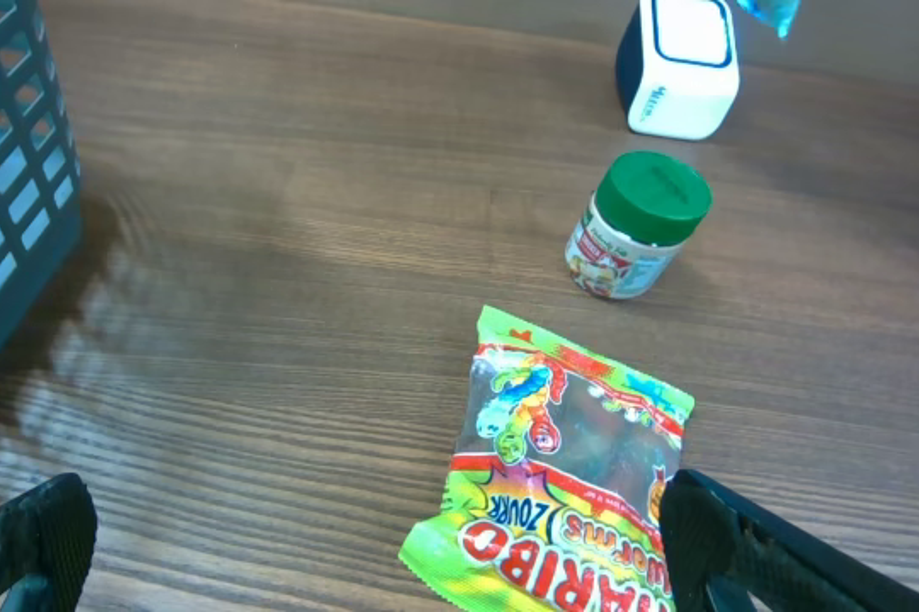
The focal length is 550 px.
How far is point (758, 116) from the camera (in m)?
0.564
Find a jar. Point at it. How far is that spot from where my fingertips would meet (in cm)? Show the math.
Where the fingertips would meet: at (375, 502), depth ≈ 9.5 cm
Jar: at (649, 204), depth ≈ 33.7 cm
Forward = object depth - fingertip depth = 33.7 - 9.5 = 24.2 cm
Right of the fingertips ≈ 16.5 cm
Down from the fingertips ≈ -9.6 cm
Distance = sqrt(forward^2 + right^2 + down^2) = sqrt(24.2^2 + 16.5^2 + (-9.6)^2) = 30.8 cm
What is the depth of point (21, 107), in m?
0.285
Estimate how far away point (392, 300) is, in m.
0.378
